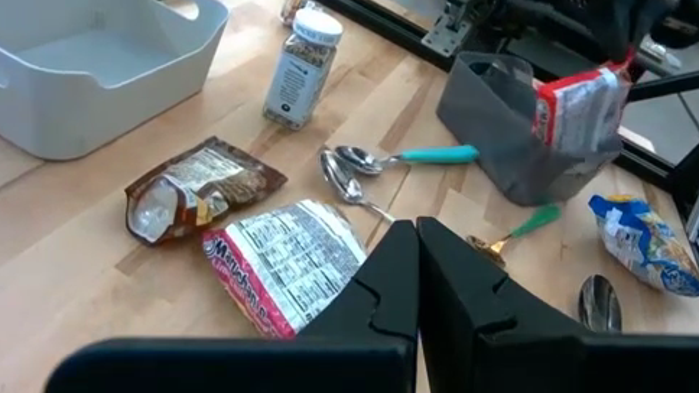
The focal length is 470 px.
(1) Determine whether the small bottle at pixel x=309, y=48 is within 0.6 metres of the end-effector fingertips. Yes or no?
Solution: Yes
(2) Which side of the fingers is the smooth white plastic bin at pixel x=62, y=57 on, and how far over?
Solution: For the smooth white plastic bin at pixel x=62, y=57: 28.2 centimetres left.
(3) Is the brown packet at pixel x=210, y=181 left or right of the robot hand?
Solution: Pretty sure it's left.
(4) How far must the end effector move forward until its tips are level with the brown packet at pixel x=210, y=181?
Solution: It's 22.6 centimetres.
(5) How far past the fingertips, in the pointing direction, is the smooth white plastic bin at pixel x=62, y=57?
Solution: I'd say 31.7 centimetres.
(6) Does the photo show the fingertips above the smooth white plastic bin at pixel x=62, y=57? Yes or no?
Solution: No.
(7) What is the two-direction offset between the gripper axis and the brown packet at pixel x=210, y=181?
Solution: To center the brown packet at pixel x=210, y=181 on the tool axis, the gripper moves 13.1 centimetres left and 8.2 centimetres down.
